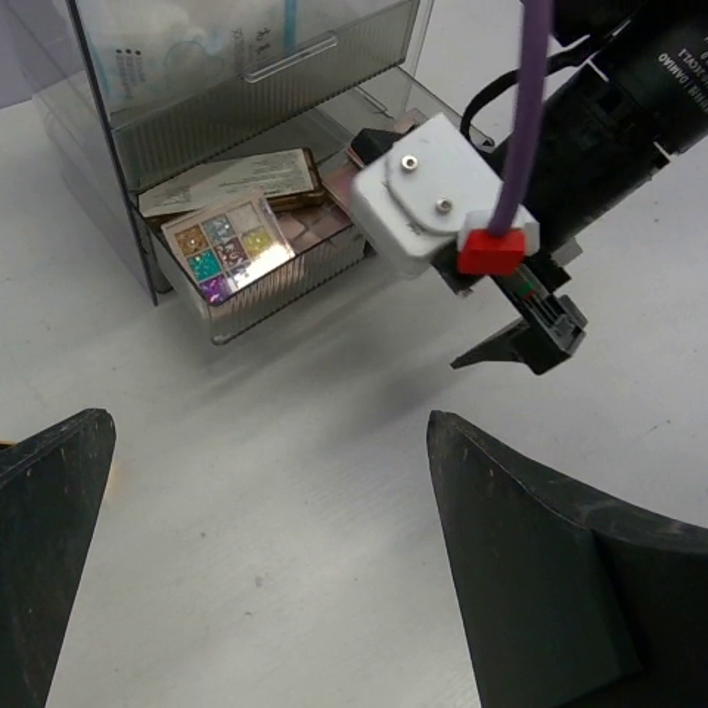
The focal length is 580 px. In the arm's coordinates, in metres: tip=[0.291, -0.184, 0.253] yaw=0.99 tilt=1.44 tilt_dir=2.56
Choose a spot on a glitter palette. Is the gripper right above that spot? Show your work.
Glitter palette: at (229, 244)
Going straight down, the gripper lands at: (259, 592)
Error right in the image ≈ -0.027 m
Error up in the image ≈ 0.200 m
Image right, in the arm's axes = (cos(yaw), sin(yaw)) = (cos(0.99), sin(0.99)) = (0.549, 0.836)
Image up, in the arm's axes = (-sin(yaw), cos(yaw)) = (-0.836, 0.549)
Move = error right × image right + error up × image up = -0.027 × (0.549, 0.836) + 0.200 × (-0.836, 0.549) = (-0.182, 0.087) m
Goal = tip + move = (0.291, -0.184) + (-0.182, 0.087) = (0.109, -0.097) m
Length of the move = √((-0.182)² + 0.087²) = 0.202 m
Lined up (within 0.02 m)? 0.202 ≥ 0.02, so no
